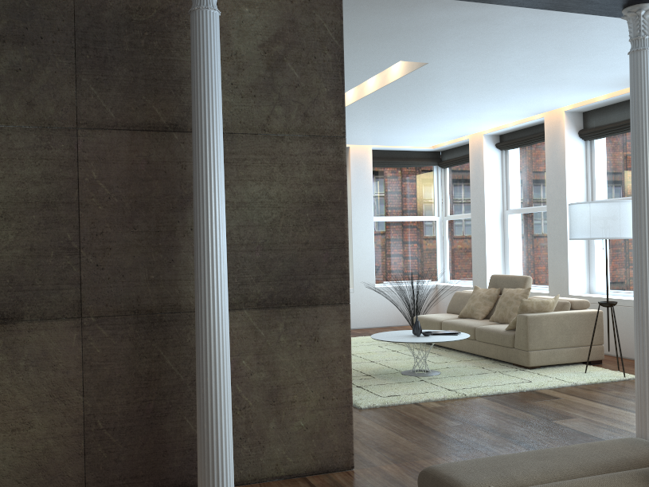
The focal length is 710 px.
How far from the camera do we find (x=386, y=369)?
7.61 meters

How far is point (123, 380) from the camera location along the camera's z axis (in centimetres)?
380

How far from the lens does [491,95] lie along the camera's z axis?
7.89 meters

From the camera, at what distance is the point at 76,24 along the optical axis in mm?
3740

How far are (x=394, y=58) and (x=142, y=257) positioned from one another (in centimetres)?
336

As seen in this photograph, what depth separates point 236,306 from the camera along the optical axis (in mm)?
4015

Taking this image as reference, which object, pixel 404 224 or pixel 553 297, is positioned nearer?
pixel 553 297

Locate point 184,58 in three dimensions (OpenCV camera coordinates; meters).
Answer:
(-0.78, -1.03, 3.94)

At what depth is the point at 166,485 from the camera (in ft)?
12.7

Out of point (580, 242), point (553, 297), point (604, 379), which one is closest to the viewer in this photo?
point (604, 379)

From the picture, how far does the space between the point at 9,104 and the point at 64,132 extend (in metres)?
0.30

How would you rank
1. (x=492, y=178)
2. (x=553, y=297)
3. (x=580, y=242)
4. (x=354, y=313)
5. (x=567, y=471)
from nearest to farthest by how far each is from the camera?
1. (x=567, y=471)
2. (x=553, y=297)
3. (x=580, y=242)
4. (x=492, y=178)
5. (x=354, y=313)

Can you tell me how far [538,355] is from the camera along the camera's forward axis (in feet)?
24.4

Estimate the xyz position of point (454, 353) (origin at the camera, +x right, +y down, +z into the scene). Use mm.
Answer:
(1583, 1341, 8629)

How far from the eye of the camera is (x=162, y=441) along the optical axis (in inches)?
152

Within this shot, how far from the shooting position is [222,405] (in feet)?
12.0

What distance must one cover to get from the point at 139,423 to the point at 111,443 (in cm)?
18

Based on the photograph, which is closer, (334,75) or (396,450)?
(334,75)

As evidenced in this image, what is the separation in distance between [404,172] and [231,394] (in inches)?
348

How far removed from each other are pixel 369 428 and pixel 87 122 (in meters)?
2.95

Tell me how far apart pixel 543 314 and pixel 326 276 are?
4.04 m

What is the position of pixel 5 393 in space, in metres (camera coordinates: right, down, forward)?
(-1.63, 0.77, 3.59)

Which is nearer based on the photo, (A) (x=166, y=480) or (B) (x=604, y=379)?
(A) (x=166, y=480)
